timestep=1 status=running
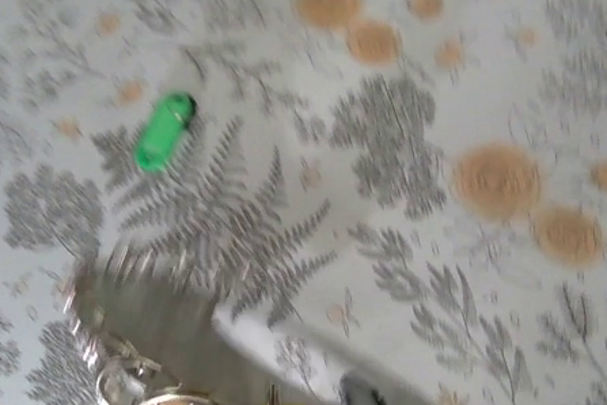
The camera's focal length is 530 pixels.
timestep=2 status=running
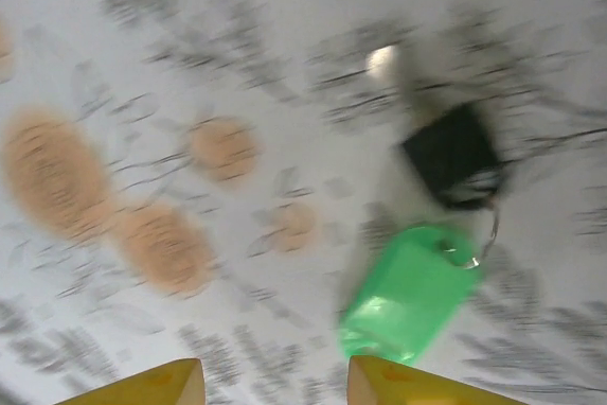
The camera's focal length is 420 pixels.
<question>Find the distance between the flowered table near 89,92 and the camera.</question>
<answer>11.2 cm</answer>
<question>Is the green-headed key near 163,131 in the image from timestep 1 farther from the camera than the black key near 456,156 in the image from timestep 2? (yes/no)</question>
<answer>Yes</answer>
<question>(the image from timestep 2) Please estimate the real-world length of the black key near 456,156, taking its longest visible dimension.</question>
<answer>2.3 cm</answer>
